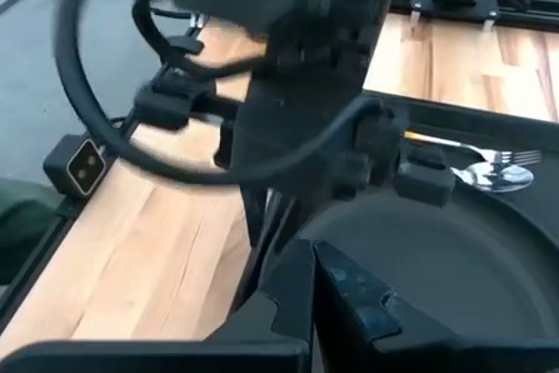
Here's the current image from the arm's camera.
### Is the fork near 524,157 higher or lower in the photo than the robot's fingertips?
The fork near 524,157 is higher in the photo.

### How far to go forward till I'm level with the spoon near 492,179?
Roughly 290 millimetres ahead of the tips.

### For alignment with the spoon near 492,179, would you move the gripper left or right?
Right, no doubt.

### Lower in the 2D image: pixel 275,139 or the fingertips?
The fingertips are lower in the 2D image.

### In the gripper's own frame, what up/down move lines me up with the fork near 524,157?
In the gripper frame, the vertical correction needed to align with the fork near 524,157 is 70 millimetres down.

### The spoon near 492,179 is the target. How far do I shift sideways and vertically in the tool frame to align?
Move the gripper 208 millimetres right and 82 millimetres down.

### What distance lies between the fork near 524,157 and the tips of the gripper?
approx 423 millimetres

